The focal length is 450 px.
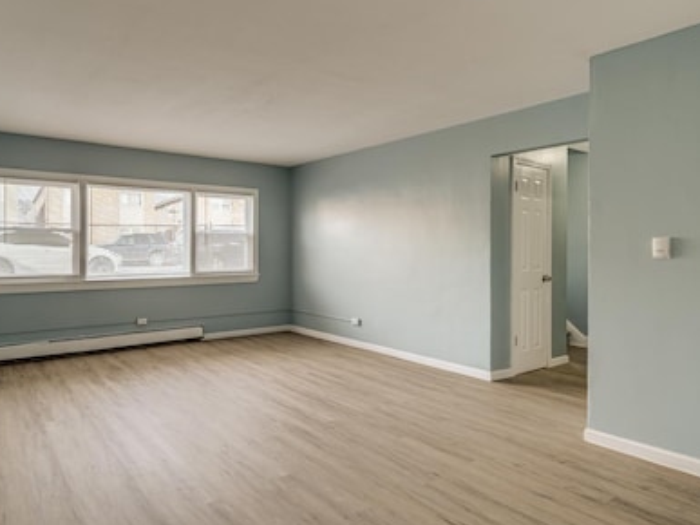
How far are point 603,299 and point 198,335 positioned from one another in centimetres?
457

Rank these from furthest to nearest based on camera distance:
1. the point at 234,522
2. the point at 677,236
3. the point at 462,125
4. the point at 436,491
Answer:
the point at 462,125
the point at 677,236
the point at 436,491
the point at 234,522

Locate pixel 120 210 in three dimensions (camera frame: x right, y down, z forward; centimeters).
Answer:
(-295, -66, 531)

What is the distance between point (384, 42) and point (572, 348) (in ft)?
16.6

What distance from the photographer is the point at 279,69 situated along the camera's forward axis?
10.4ft

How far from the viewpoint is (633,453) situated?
10.9 feet

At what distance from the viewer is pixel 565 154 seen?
5.69 m

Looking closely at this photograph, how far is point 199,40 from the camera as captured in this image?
8.66 ft

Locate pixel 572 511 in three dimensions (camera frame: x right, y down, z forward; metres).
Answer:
(1.05, 1.22, 2.53)

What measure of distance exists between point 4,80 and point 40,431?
2637mm

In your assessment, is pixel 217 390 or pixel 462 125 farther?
pixel 462 125

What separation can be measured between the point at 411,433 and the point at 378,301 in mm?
2578

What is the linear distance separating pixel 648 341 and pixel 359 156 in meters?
3.78

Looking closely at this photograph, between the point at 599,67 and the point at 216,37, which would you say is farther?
the point at 599,67

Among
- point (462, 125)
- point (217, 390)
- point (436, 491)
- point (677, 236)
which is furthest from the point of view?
point (462, 125)

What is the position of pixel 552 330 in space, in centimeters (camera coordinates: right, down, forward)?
(216, 75, 562)

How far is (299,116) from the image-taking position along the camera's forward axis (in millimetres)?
4380

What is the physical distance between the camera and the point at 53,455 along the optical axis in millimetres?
2534

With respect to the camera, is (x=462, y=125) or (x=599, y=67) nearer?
(x=599, y=67)

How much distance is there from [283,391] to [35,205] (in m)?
3.56

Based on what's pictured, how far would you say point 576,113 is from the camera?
13.8ft

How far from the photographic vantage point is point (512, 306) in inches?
198

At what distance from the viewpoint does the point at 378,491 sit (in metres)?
2.51
